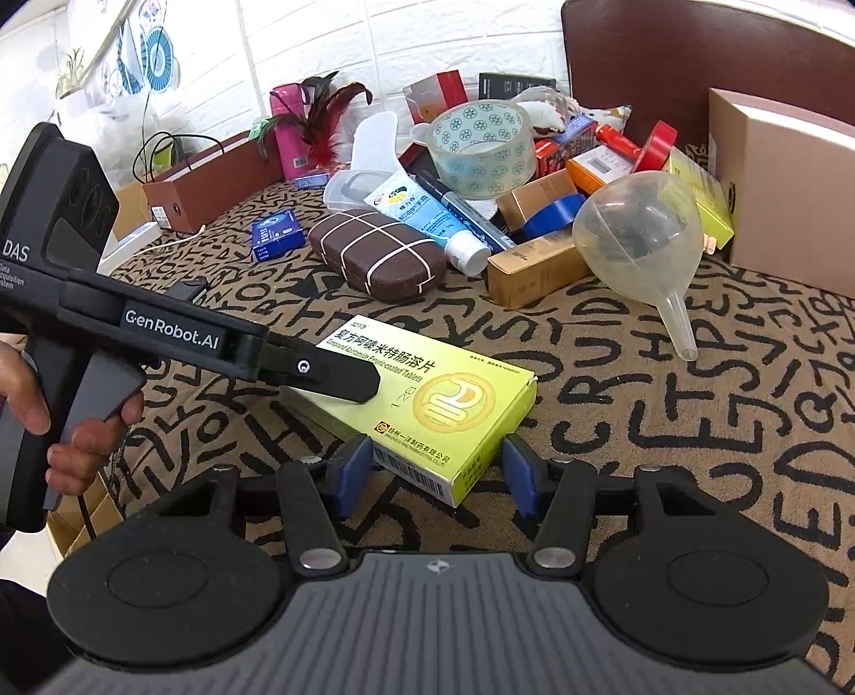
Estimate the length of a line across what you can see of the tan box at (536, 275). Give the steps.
Actual size ≈ 3.8 cm
Endpoints: (523, 243), (545, 296)
Size in the image = √((545 - 523)² + (296 - 243)²) = 57 px
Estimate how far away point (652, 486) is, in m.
0.076
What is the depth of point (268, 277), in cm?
35.3
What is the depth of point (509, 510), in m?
0.146
